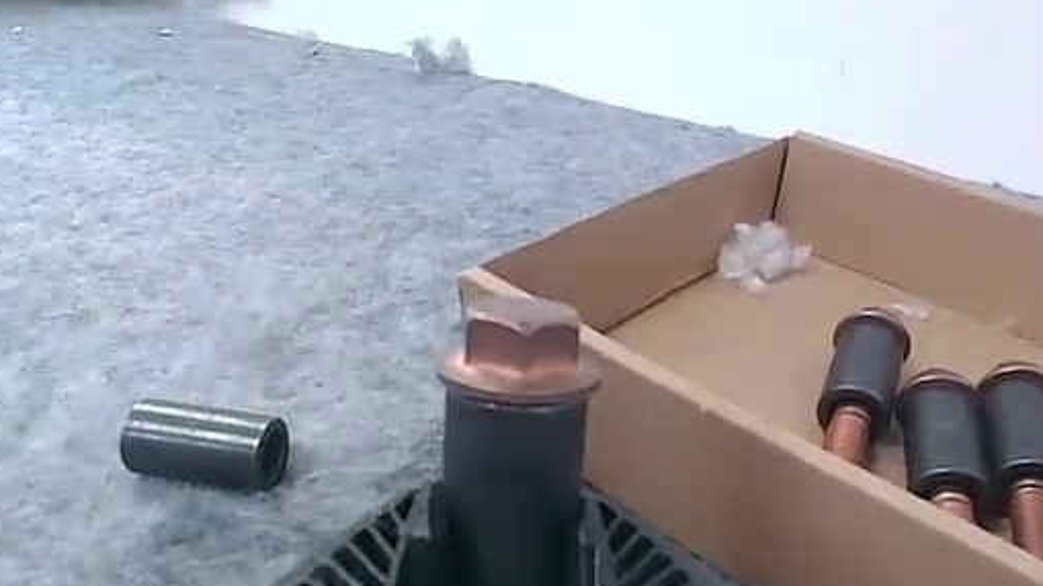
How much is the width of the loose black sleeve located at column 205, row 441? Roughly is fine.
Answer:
around 0.02 m
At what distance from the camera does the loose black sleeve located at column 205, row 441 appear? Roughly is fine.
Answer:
around 0.20 m
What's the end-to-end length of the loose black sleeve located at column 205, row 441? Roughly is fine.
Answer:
around 0.04 m
